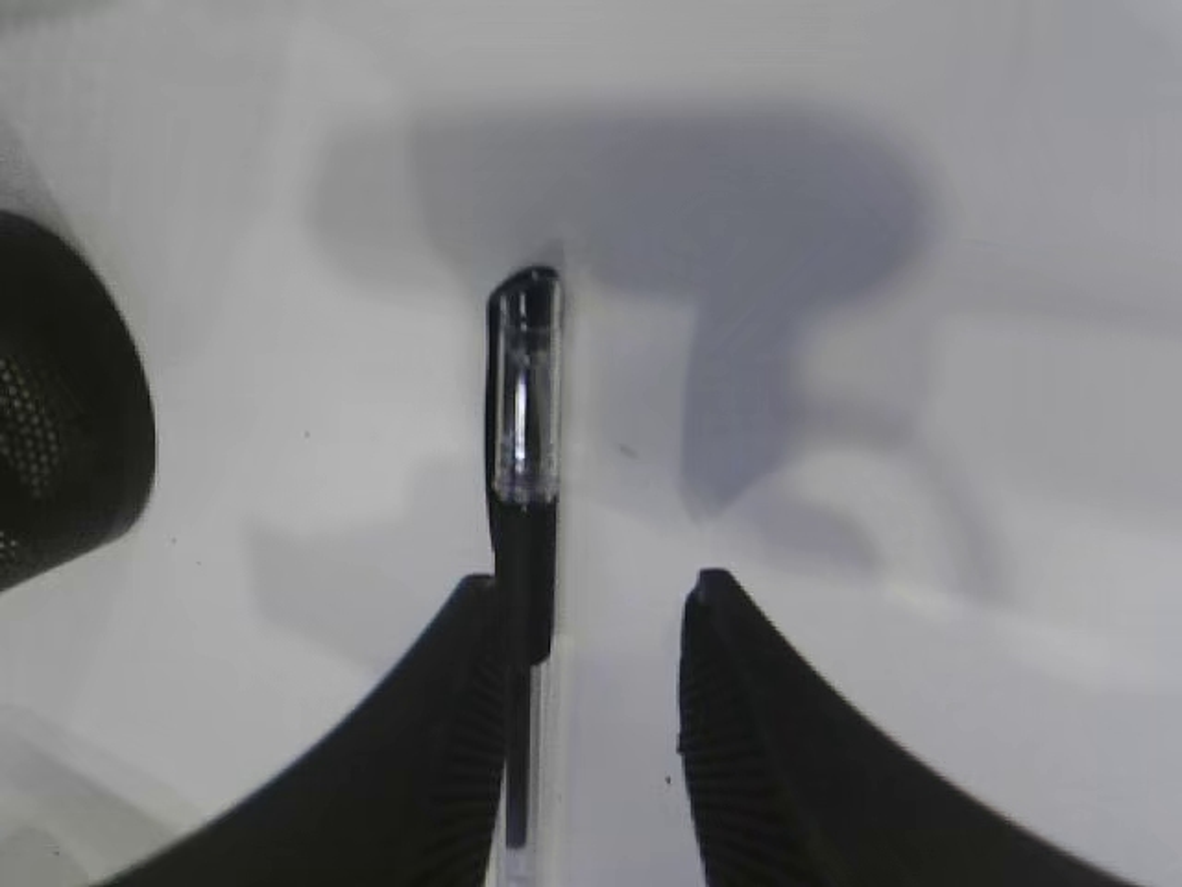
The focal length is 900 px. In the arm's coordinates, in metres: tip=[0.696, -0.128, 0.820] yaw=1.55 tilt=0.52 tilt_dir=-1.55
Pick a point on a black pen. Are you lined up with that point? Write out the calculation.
Black pen: pixel (523, 392)
Spot straight below the gripper: (670, 502)
Gap right in the picture ≈ -0.023 m
Gap up in the picture ≈ 0.016 m
Picture right, in the arm's axes = (cos(yaw), sin(yaw)) = (cos(1.55), sin(1.55)) = (0.021, 1.000)
Picture up, in the arm's axes = (-sin(yaw), cos(yaw)) = (-1.000, 0.021)
Move = gap right × picture right + gap up × picture up = -0.023 × (0.021, 1.000) + 0.016 × (-1.000, 0.021) = (-0.016, -0.023) m
New position = tip + move = (0.696, -0.128) + (-0.016, -0.023) = (0.680, -0.151) m
Distance to move = √((-0.016)² + (-0.023)²) = 0.028 m
Lined up (within 0.02 m)? 0.028 ≥ 0.02, so no
